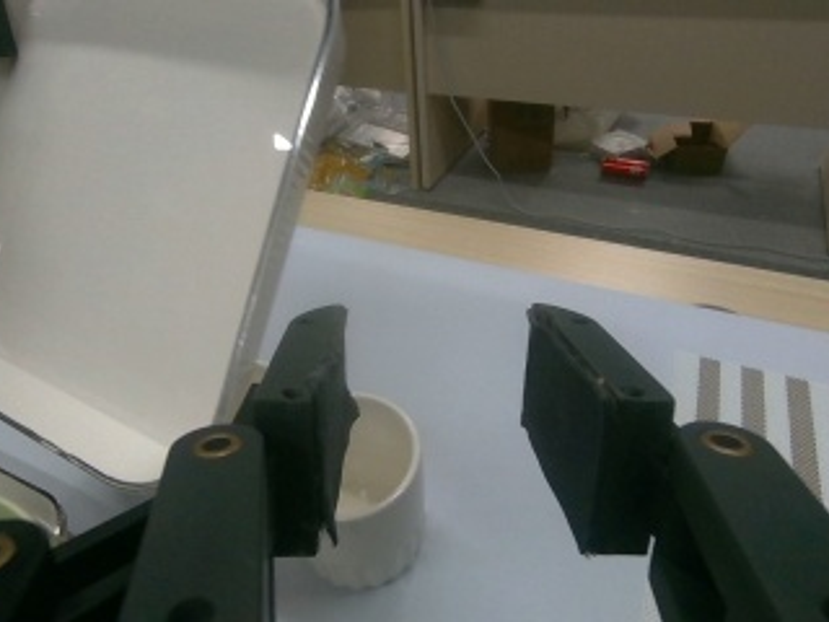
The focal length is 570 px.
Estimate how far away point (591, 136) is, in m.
2.079
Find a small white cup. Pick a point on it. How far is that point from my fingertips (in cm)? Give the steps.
Where the fingertips would meet: pixel (430, 345), depth ~ 11.2 cm
Small white cup: pixel (379, 506), depth ~ 21.3 cm
Ahead = object depth - fingertip depth = 21.3 - 11.2 = 10.1 cm
Right of the fingertips ~ -1.1 cm
Down from the fingertips ~ 6.7 cm
Total distance = sqrt(ahead**2 + right**2 + down**2) = sqrt(10.1**2 + (-1.1)**2 + 6.7**2) = 12.2 cm
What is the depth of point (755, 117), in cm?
135.7
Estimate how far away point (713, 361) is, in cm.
33.8
